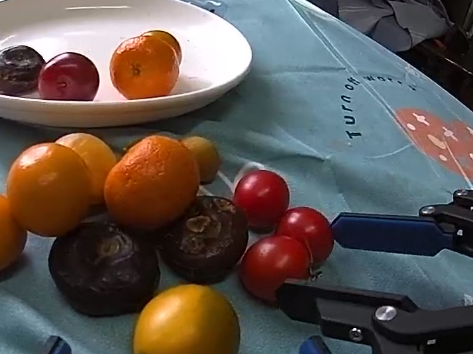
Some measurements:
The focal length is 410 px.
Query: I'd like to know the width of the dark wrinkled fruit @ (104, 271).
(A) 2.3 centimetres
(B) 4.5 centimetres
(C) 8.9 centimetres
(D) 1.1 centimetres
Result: B
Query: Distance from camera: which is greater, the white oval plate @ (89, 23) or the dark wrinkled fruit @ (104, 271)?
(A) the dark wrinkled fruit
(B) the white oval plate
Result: B
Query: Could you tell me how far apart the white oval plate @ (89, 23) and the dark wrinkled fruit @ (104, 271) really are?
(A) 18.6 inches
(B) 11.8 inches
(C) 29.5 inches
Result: B
